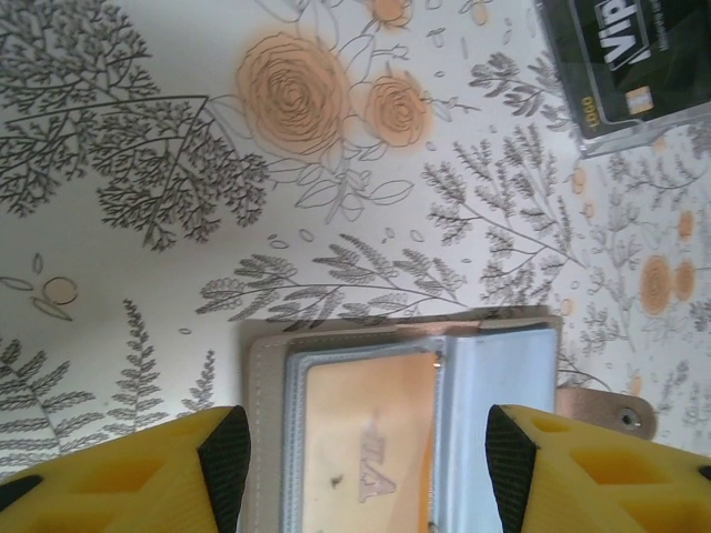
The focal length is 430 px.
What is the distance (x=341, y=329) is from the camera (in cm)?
15.8

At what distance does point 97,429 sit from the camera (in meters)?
0.12

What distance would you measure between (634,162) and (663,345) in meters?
0.13

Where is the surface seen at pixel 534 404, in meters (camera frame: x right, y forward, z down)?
(0.082, 0.201, 0.064)

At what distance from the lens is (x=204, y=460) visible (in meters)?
0.07

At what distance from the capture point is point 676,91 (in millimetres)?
195

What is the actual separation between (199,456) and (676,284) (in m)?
0.33

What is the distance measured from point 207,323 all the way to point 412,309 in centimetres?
8.0

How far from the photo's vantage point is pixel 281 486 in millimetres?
138

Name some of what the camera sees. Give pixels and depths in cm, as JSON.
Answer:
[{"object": "beige card", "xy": [366, 444], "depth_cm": 15.2}, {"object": "snap", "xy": [630, 416], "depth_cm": 20.3}, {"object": "grey case", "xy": [266, 422], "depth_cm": 13.5}, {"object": "black VIP card", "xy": [622, 54], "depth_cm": 19.7}]

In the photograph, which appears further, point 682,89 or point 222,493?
point 682,89

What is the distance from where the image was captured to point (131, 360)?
122mm

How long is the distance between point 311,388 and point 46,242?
0.08 meters

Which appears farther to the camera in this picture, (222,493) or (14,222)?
(14,222)

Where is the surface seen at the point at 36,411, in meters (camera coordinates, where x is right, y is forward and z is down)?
(-0.084, 0.111, 0.037)

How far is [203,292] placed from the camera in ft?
0.43

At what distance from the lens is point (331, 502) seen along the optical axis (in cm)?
14.6

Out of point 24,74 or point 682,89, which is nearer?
point 24,74
